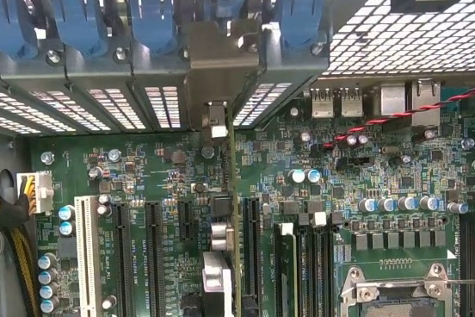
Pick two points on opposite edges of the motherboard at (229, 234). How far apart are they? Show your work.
Physical size ≈ 27.6 cm
Edge pixels: (36, 228), (461, 243)
Size in the image = √((461 − 36)² + (243 − 228)²) = 425 px
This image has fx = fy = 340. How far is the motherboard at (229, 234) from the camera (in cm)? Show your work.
Distance from the camera = focal length × physical size / size in the image = 340 × 27.6 / 425 = 22.1 cm
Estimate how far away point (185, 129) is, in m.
0.205
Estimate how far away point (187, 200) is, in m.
0.215
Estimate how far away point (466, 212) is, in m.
0.218
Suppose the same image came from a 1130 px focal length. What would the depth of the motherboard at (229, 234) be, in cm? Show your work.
Distance from the camera = focal length × physical size / size in the image = 1130 × 27.6 / 425 = 73.4 cm
